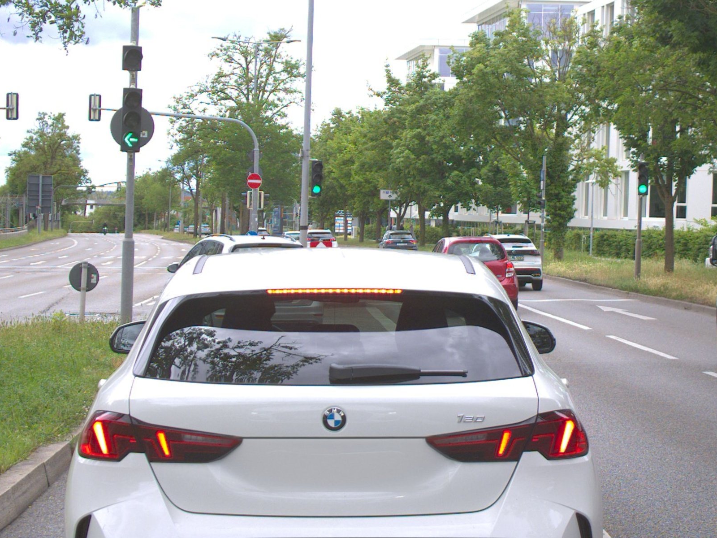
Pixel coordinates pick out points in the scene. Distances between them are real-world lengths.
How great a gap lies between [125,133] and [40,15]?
21.3ft

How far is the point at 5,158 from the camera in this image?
13965mm

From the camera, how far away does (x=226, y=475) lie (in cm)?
471

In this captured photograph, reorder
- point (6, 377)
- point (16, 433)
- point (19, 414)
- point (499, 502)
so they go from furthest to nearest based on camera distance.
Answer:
point (6, 377)
point (19, 414)
point (16, 433)
point (499, 502)

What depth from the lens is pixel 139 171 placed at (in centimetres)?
2072

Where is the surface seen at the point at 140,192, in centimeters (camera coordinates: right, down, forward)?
(-296, -103, 2080)

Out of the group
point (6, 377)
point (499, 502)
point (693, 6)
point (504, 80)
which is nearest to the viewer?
point (499, 502)

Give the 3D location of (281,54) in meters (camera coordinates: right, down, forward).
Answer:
(-3.93, -10.85, 77.93)

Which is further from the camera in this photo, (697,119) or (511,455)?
(697,119)

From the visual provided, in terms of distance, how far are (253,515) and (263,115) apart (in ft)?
197

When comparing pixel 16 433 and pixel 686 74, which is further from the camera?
pixel 686 74

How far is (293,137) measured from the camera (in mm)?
63369

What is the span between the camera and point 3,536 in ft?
25.5

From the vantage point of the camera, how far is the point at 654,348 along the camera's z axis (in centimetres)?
2126

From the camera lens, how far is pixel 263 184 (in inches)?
2232

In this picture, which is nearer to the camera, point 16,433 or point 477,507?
point 477,507

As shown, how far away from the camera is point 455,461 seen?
15.0ft

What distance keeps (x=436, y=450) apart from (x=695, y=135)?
39.6m

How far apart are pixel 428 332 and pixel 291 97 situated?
240 ft

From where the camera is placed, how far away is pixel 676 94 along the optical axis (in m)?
38.6

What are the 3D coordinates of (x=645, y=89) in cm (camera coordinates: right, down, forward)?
(684, -425, 3657)

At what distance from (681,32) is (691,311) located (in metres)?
5.68

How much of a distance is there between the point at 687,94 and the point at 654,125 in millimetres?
4397
